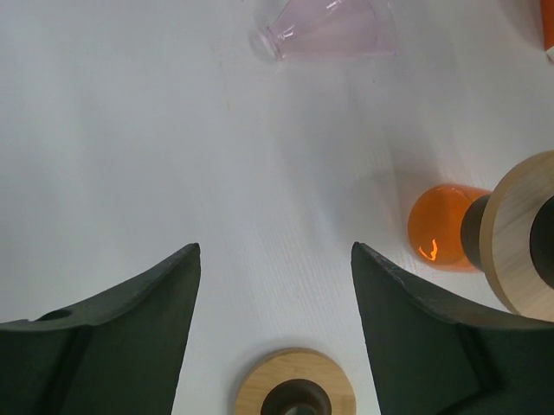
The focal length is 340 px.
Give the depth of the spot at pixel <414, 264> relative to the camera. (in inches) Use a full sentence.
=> Measured from the camera, the spot at pixel <414, 264> is 13.7 in away.
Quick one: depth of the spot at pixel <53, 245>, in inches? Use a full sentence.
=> The range from the camera to the spot at pixel <53, 245> is 12.0 in.
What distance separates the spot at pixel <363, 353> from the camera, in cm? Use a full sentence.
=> The spot at pixel <363, 353> appears at a camera distance of 34.3 cm.
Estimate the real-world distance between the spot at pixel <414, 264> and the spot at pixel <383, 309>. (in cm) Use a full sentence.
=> Taking depth into account, the spot at pixel <414, 264> and the spot at pixel <383, 309> are 26.5 cm apart.
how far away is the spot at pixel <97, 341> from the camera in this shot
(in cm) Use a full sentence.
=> From where the picture was taken, the spot at pixel <97, 341> is about 6.6 cm away.
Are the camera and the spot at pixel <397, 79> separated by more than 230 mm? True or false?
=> True
